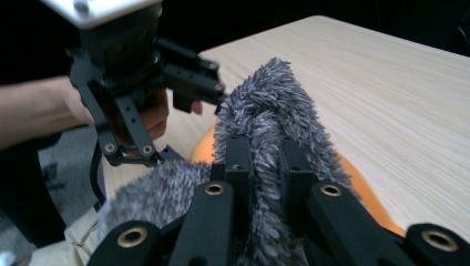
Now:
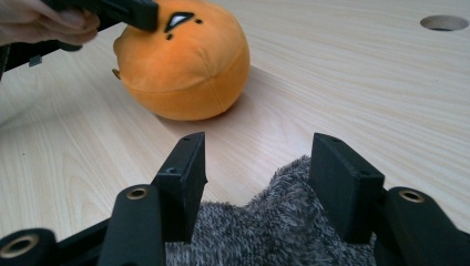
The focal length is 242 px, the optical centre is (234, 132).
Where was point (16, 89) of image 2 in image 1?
hidden
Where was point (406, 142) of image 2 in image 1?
out of view
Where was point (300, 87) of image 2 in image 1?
[428, 182]
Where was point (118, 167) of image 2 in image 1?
hidden
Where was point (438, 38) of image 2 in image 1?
out of view
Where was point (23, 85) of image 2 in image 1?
hidden
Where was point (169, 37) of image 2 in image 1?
moved
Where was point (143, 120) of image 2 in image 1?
hidden
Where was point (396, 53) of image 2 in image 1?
out of view
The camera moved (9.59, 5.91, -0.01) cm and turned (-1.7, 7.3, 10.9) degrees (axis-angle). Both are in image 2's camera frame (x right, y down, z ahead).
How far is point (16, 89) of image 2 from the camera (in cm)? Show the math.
In image 1: hidden, so can't triangulate
Depth ≈ 40.1 cm
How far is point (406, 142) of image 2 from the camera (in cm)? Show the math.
In image 1: out of view, so can't triangulate
Depth ≈ 19.3 cm
